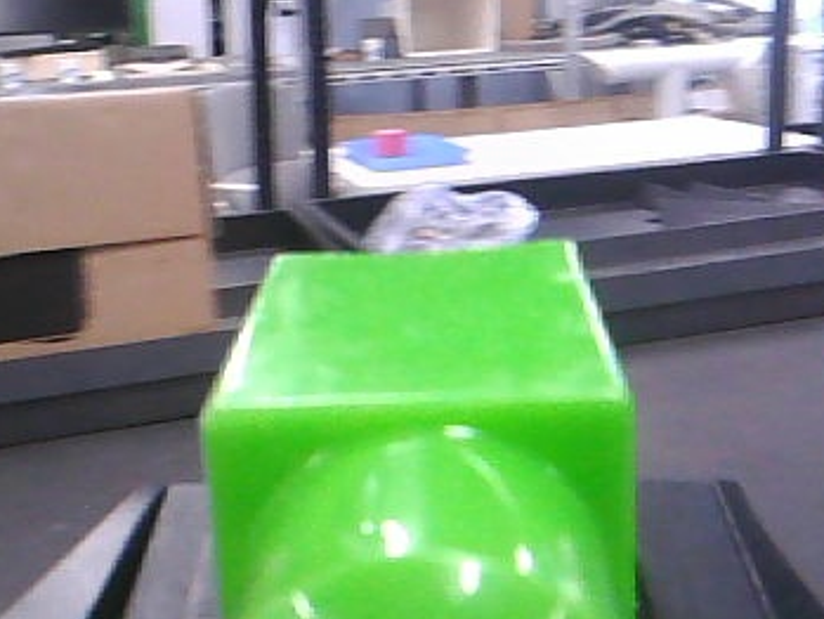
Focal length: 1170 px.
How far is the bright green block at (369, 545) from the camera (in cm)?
9.2
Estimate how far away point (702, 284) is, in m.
1.121
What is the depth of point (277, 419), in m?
0.094
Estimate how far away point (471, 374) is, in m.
0.097
